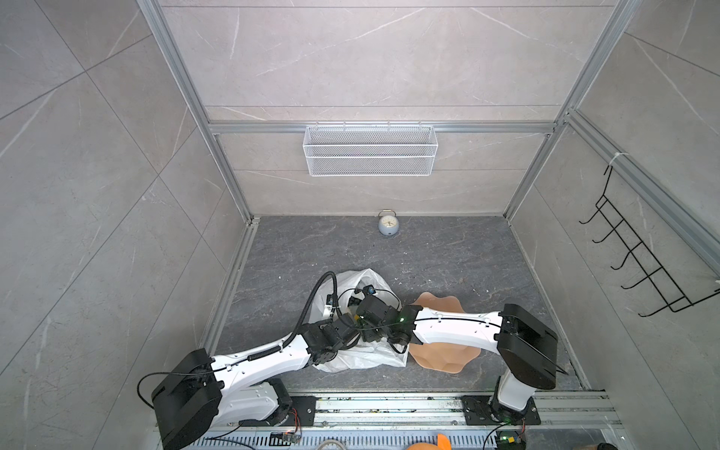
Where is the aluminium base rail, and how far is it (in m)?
(342, 422), 0.745 m
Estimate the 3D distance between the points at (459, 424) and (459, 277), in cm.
47.2
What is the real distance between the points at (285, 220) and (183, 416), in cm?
88.9
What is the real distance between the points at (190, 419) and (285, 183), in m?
0.891
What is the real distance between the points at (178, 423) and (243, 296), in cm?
60.1
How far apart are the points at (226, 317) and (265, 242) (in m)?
0.336
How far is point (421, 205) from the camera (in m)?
1.225
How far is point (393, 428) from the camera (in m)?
0.729
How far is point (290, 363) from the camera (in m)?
0.537
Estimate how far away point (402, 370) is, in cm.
82.1
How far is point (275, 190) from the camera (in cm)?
116.6
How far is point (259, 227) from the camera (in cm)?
119.4
